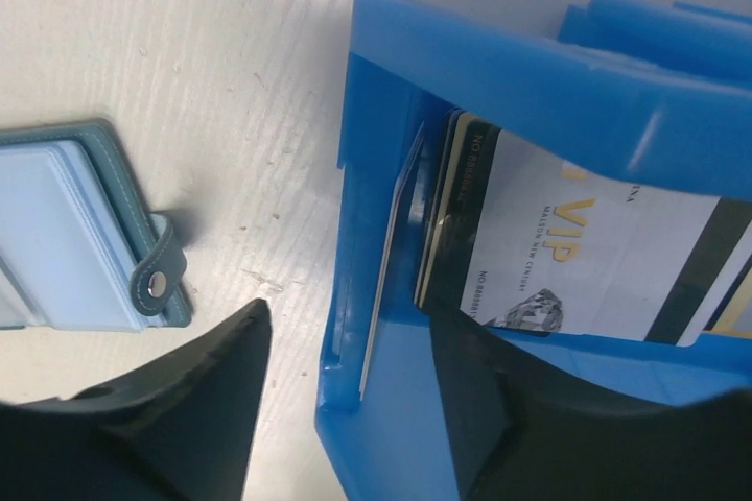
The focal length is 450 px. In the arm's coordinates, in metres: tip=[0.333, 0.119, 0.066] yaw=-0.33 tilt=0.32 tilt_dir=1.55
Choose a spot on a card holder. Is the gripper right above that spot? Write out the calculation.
Card holder: at (44, 251)
Spot straight below the gripper: (350, 308)
Offset right in the picture ≈ -0.141 m
Offset up in the picture ≈ -0.009 m, after correcting for the viewing angle (in raw pixels, the point is above the landing spot)
Picture right, in the arm's axes = (cos(yaw), sin(yaw)) = (cos(-0.33), sin(-0.33)) = (0.946, -0.324)
Picture up, in the arm's axes = (-sin(yaw), cos(yaw)) = (0.324, 0.946)
Move = offset right * picture right + offset up * picture up = -0.141 * (0.946, -0.324) + (-0.009) * (0.324, 0.946) = (-0.136, 0.037) m
Goal = tip + move = (0.333, 0.119) + (-0.136, 0.037) = (0.197, 0.156) m
Distance to move = sqrt((-0.136)^2 + 0.037^2) = 0.141 m
Lined up (within 0.02 m)? 0.141 >= 0.02, so no
